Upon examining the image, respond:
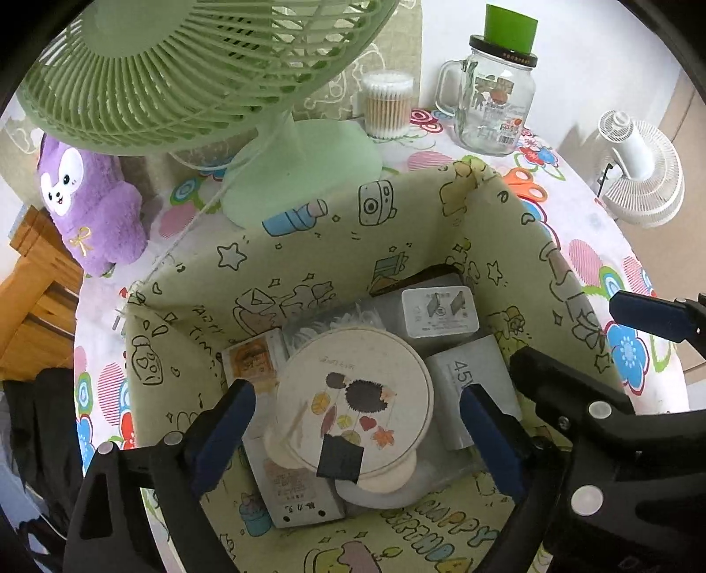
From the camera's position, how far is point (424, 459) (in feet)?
0.445

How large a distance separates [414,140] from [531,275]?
0.242m

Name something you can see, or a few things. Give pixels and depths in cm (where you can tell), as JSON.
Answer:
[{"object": "pale green fabric storage box", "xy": [309, 247], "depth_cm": 11.7}, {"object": "white charger", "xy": [439, 311], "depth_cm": 13.2}, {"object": "small grey box", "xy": [296, 494], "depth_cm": 12.3}, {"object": "purple plush", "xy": [88, 203]}]

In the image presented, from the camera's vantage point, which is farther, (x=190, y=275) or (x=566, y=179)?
(x=566, y=179)

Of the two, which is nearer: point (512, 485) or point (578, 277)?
point (512, 485)

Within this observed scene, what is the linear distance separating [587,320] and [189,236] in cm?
31.9

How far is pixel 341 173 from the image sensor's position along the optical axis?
0.227m

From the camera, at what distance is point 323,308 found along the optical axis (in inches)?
6.35

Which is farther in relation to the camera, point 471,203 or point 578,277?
point 578,277

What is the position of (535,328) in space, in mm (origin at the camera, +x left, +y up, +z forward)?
(-88, -10, 111)

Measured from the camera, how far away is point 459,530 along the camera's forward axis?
7.4 cm

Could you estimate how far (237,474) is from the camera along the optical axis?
0.120 m

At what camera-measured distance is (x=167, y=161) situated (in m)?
0.247

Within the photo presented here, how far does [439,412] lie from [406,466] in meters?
0.049

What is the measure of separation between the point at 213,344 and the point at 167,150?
0.128m

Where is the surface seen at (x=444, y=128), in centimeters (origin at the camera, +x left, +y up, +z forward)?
(-11.4, 23.0, 27.8)

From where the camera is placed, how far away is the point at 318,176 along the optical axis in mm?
224

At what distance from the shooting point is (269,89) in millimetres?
95
